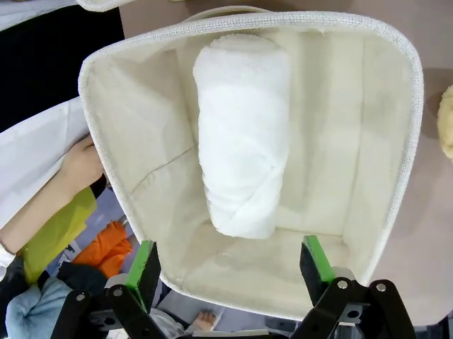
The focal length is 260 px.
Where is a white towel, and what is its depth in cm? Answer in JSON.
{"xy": [243, 133], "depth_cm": 21.4}
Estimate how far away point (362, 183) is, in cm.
24.8
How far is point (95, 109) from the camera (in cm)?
17.4
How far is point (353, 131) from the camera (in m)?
0.242
